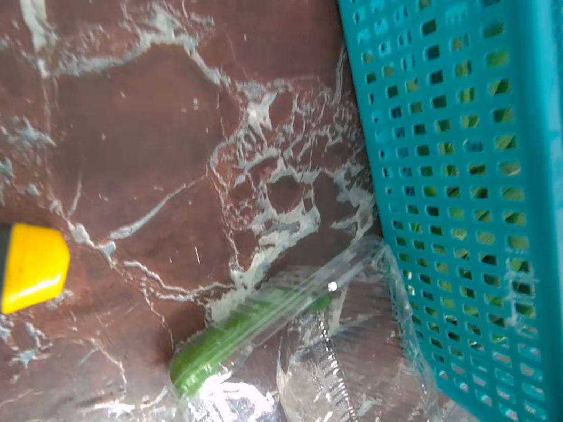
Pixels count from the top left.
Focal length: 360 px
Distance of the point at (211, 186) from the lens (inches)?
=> 7.5 inches.
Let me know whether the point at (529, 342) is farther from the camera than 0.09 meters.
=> Yes.
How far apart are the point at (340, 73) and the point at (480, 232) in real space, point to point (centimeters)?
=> Best guess: 11.6 centimeters.
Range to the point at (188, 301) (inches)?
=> About 7.1 inches.
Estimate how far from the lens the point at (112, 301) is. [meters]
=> That's 0.156 meters.
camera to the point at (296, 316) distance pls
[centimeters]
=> 22.8 centimeters from the camera.
